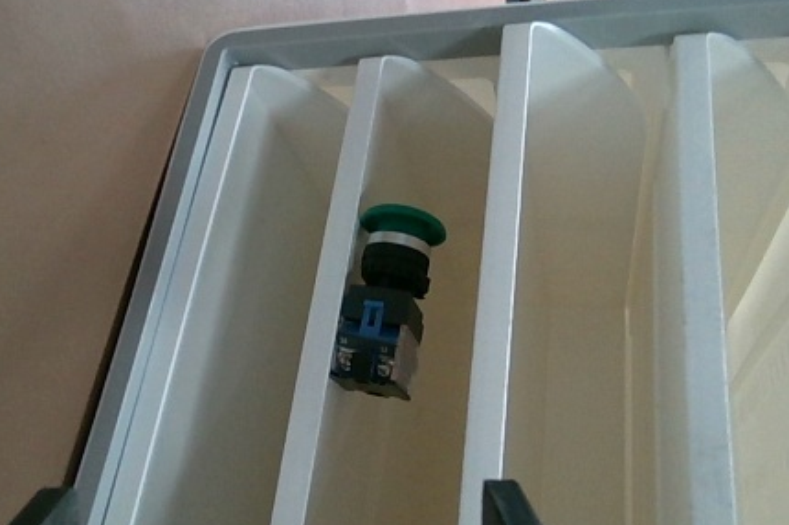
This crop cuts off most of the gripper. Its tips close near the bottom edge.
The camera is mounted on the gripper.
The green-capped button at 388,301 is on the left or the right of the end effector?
right

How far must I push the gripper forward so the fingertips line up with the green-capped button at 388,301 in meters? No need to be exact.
around 0.12 m

